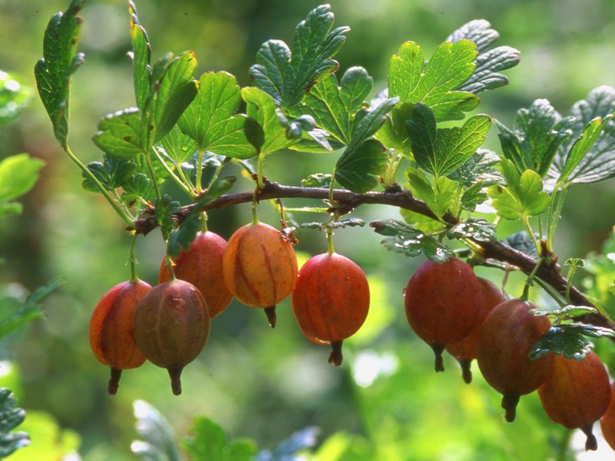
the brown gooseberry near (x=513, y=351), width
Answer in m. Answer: Best guess: 0.016 m.
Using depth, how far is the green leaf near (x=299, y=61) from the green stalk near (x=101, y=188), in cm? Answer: 5.2 cm
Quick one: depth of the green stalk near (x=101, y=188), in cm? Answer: It's 21.4 cm away.
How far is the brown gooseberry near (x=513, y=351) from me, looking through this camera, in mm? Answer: The camera is 208 mm from the brown gooseberry near (x=513, y=351).
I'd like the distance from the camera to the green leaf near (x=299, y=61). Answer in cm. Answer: 21.5 cm from the camera.
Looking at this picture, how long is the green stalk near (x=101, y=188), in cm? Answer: Probably 2.4 cm.
